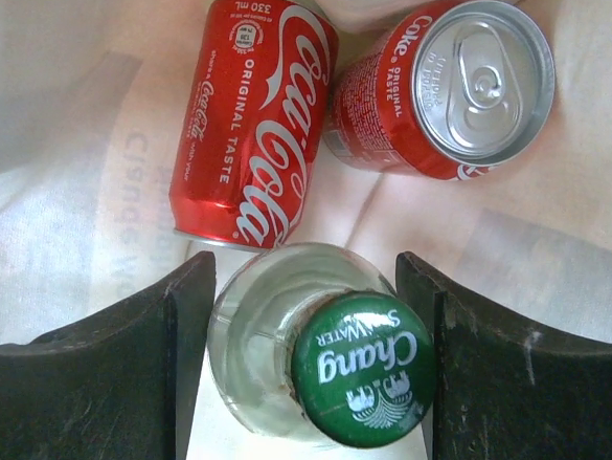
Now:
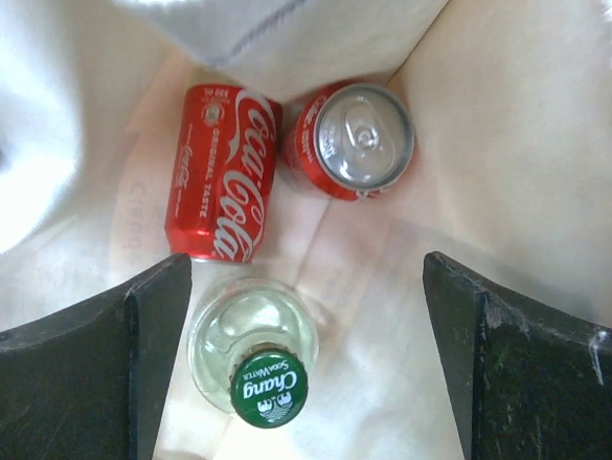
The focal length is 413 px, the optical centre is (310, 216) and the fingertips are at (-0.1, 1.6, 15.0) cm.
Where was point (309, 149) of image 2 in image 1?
[398, 96]
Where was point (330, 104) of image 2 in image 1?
[438, 28]
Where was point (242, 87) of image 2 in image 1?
[290, 1]
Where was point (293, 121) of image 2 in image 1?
[358, 57]
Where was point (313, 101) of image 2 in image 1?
[407, 24]
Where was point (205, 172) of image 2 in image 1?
[231, 119]
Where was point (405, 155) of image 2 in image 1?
[535, 117]
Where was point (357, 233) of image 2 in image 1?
[422, 223]
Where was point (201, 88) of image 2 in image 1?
out of view
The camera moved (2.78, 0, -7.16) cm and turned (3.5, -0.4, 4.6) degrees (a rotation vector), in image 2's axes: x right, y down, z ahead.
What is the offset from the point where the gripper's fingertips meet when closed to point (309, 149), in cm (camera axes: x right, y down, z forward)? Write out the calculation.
Same point in image 1: (398, 96)
Lens distortion: small
Corrected for the turn = (398, 96) rotated by (-3.5, 0.4, -4.6) degrees = (391, 116)
Shift in x = 391 - 309 = 82 px
Pixels from centre = 391 - 310 = 81 px
Depth = (focal length * move right - pixels from centre * move ahead) / shift = (413 * 2.78 - 81 * (-7.16)) / 82 = (1148.14 - (-579.96)) / 82 = 1728.1 / 82 = 21.1 cm
Right of the camera = (x - centre x) * depth / focal length = (309 - 310) * 21.1 / 413 = -0.1 cm
Down from the camera = (y - centre y) * depth / focal length = (149 - 216) * 21.1 / 413 = -3.4 cm
Offset = (right, down, depth) - fingertips = (-0.1, -3.4, 21.1) - (-0.1, 1.6, 15.0) = (0.0, -5.0, 6.1) cm
Between the fingers? no
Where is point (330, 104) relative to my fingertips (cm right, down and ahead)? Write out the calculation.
Same point in image 1: (438, 28)
Lens distortion: small
Corrected for the turn = (438, 28) rotated by (-3.5, 0.4, -4.6) degrees = (424, 48)
Shift in x = 424 - 330 = 94 px
Pixels from centre = 424 - 310 = 114 px
Depth = (focal length * move right - pixels from centre * move ahead) / shift = (413 * 2.78 - 114 * (-7.16)) / 94 = (1148.14 - (-816.24)) / 94 = 1964.38 / 94 = 20.9 cm
Right of the camera = (x - centre x) * depth / focal length = (330 - 310) * 20.9 / 413 = 1.0 cm
Down from the camera = (y - centre y) * depth / focal length = (104 - 216) * 20.9 / 413 = -5.7 cm
Offset = (right, down, depth) - fingertips = (1.0, -5.7, 20.9) - (-0.1, 1.6, 15.0) = (1.1, -7.3, 5.9) cm
Between the fingers? no
